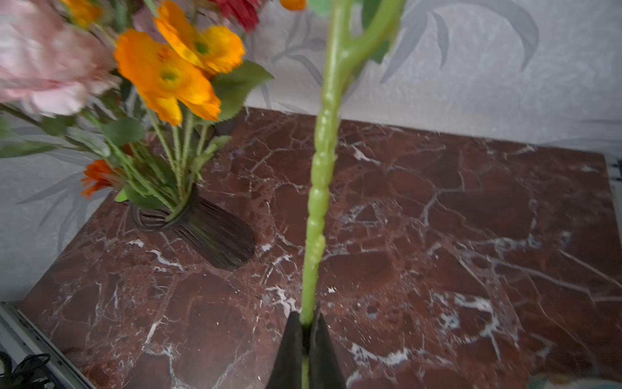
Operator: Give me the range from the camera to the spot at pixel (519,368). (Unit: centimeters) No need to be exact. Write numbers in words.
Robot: Thirty centimetres.
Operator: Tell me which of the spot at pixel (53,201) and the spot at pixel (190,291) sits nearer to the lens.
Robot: The spot at pixel (190,291).
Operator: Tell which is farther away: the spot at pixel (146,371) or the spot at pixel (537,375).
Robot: The spot at pixel (146,371).
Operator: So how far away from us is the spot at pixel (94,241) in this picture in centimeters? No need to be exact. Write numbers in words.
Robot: Fifty-eight centimetres.
